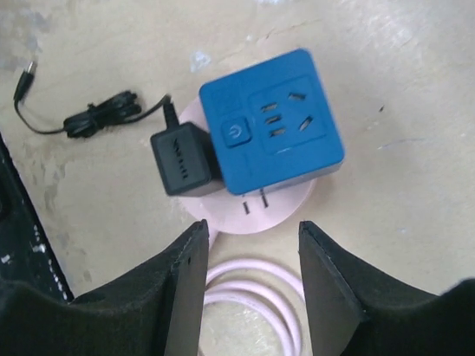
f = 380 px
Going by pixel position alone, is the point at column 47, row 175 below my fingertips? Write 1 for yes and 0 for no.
0
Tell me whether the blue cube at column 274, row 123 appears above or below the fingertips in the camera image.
above
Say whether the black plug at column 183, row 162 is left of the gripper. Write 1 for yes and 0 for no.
1
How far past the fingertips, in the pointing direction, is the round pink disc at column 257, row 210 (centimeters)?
about 5.9 cm
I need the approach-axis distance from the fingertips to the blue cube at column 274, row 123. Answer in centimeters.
about 5.5 cm
